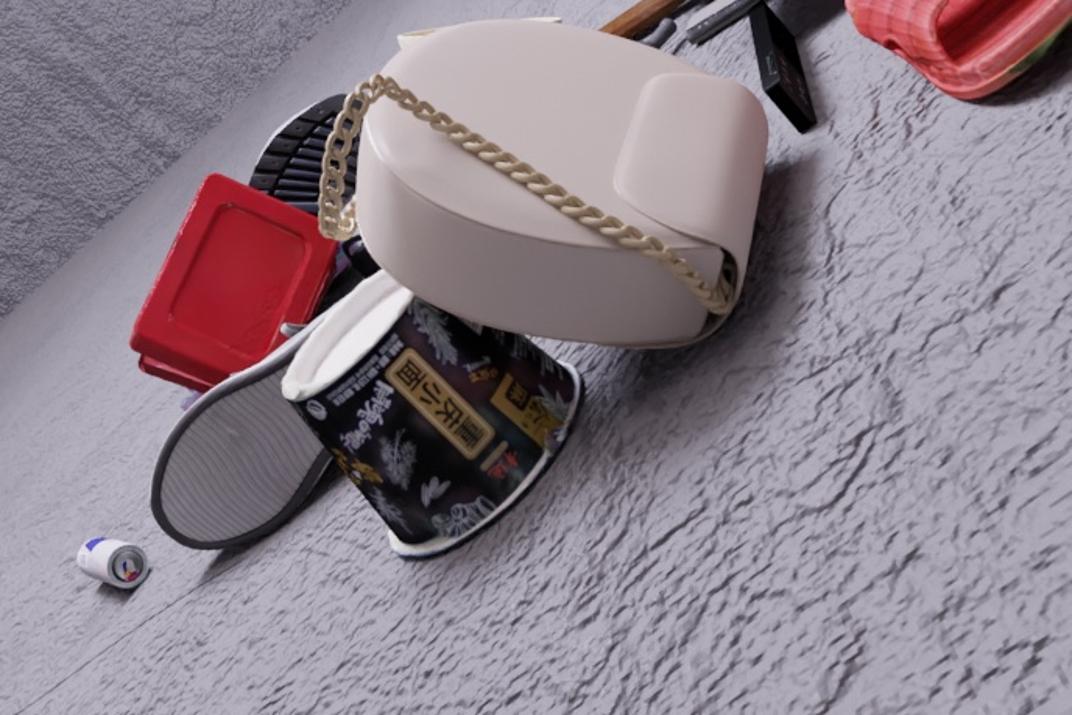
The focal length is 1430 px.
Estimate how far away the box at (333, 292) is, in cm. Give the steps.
Edges: (186, 409), (359, 240)
Physical size: about 22.5 cm
Apparent size = sqrt((359 - 186)^2 + (409 - 240)^2) = 242 px
Distance = focal length * physical size / apparent size = 1430 * 22.5 / 242 = 133.0 cm
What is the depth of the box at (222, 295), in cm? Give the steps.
Edges: (281, 201), (190, 389)
Physical size: about 16.8 cm
Apparent size = sqrt((281 - 190)^2 + (389 - 201)^2) = 209 px
Distance = focal length * physical size / apparent size = 1430 * 16.8 / 209 = 114.9 cm
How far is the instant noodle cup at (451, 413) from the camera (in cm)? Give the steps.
Edges: (330, 307), (521, 498)
Physical size: about 14.5 cm
Apparent size = sqrt((521 - 330)^2 + (498 - 307)^2) = 270 px
Distance = focal length * physical size / apparent size = 1430 * 14.5 / 270 = 76.8 cm
